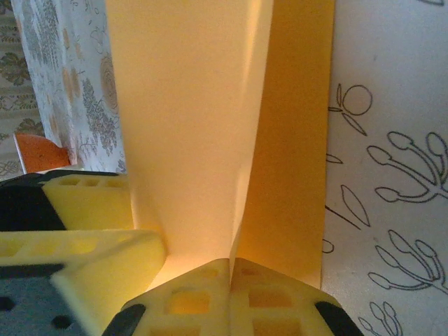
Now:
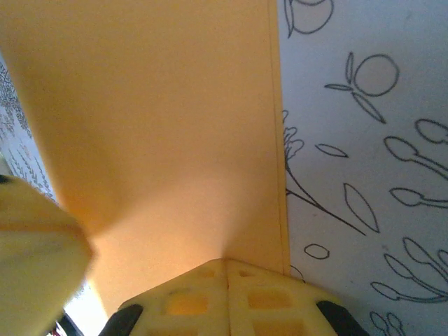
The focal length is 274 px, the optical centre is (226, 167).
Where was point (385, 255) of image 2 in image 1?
[376, 246]
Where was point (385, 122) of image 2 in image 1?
[366, 135]
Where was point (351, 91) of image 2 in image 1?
[341, 112]
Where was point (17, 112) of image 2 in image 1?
[101, 135]
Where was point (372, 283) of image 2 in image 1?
[368, 274]
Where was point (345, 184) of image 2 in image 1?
[342, 186]
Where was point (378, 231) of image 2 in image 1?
[369, 225]
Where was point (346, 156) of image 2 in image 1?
[341, 162]
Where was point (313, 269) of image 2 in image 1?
[322, 262]
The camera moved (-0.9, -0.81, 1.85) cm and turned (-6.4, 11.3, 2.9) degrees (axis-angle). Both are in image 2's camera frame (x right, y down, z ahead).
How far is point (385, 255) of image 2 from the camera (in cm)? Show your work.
Same point in image 1: (376, 246)
Lens distortion: small
With the camera's turn undone = (376, 246) rotated by (6.4, -11.3, -2.9) degrees = (312, 203)
Disparity in x = 312 − 385 = -73 px
Pixels from centre = 312 − 226 = 86 px
Depth = (focal length × move right − pixels from centre × move ahead) / disparity = (274 × (-0.9) − 86 × 1.85) / (-73) = (-246.6 − 159.1) / (-73) = -405.7 / (-73) = 5.6 cm
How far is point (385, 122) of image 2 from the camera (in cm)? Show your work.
Same point in image 1: (366, 135)
Lens distortion: small
With the camera's turn undone = (366, 135) rotated by (6.4, -11.3, -2.9) degrees = (303, 102)
Disparity in x = 303 − 385 = -82 px
Pixels from centre = 303 − 226 = 77 px
Depth = (focal length × move right − pixels from centre × move ahead) / disparity = (274 × (-0.9) − 77 × 1.85) / (-82) = (-246.6 − 142.45) / (-82) = -389.05 / (-82) = 4.7 cm
